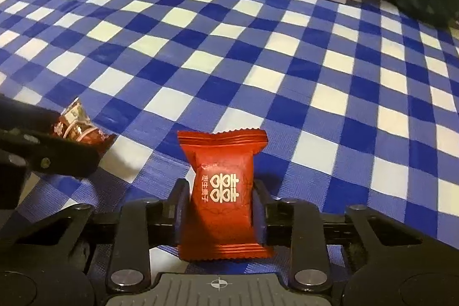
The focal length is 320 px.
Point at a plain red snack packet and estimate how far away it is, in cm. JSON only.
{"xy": [218, 225], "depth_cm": 12.4}
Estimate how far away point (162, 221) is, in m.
0.090
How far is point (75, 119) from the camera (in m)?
0.168
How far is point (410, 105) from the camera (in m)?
0.227
